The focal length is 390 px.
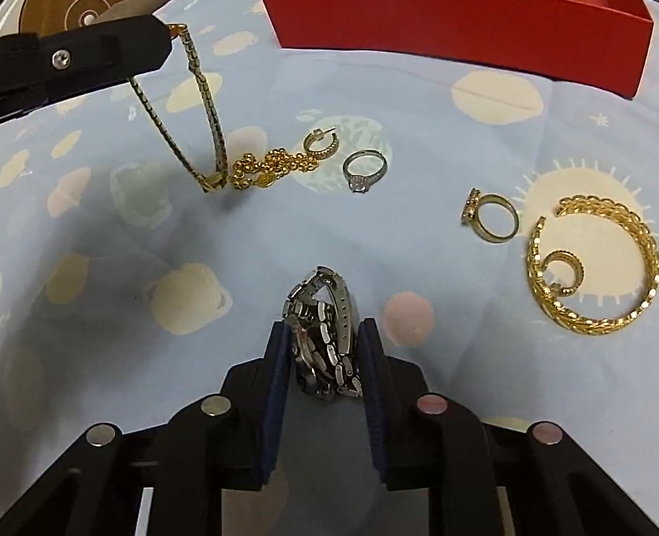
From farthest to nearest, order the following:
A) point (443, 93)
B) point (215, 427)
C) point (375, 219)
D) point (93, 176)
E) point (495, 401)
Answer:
1. point (93, 176)
2. point (443, 93)
3. point (375, 219)
4. point (495, 401)
5. point (215, 427)

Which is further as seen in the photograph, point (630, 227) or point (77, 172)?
point (77, 172)

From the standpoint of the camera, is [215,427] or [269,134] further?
[269,134]

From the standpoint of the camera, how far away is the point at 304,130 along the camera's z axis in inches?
7.48

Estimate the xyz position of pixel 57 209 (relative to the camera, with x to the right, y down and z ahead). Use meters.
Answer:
(-0.190, -0.037, 0.218)

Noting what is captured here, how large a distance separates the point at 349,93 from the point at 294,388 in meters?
0.15

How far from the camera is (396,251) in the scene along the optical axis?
0.14 metres

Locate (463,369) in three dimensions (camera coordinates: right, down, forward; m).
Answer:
(0.044, 0.034, 0.118)

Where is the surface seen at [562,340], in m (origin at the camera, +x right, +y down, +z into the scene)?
(0.079, 0.026, 0.113)

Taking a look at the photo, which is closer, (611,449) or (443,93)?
(611,449)

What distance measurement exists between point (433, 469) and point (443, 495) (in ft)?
0.04

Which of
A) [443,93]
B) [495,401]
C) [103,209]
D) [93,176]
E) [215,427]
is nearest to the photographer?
[215,427]

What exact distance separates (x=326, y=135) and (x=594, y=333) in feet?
0.49

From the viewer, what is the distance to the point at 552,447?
6.3cm

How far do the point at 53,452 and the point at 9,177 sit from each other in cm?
28.9

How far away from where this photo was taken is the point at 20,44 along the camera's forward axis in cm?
5.1

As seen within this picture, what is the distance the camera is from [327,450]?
0.12m

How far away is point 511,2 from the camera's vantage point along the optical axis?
14.2cm

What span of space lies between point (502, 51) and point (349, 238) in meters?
0.14

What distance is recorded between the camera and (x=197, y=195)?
186 mm

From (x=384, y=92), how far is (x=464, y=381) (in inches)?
5.94

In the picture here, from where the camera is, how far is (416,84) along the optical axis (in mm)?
188

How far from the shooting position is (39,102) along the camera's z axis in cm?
6.8
